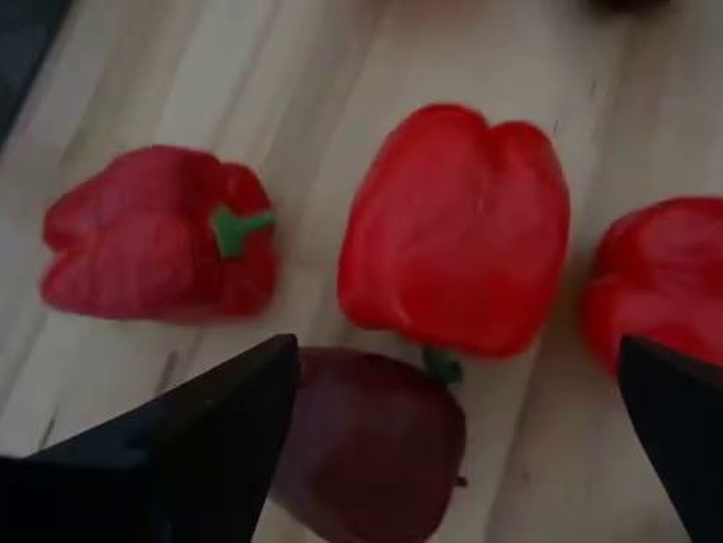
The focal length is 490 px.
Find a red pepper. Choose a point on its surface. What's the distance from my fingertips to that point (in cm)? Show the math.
Where the fingertips would meet: pixel (466, 361), depth ≈ 11.0 cm
Red pepper: pixel (157, 233), depth ≈ 16.1 cm
Ahead = object depth − fingertip depth = 16.1 − 11.0 = 5.1 cm
Right of the fingertips ≈ -9.8 cm
Down from the fingertips ≈ -3.3 cm
Straight-line distance = √(ahead² + right² + down²) = √(5.1² + (-9.8)² + (-3.3)²) = 11.5 cm
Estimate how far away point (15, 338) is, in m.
0.217
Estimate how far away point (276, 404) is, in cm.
9.3
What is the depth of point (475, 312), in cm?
14.8
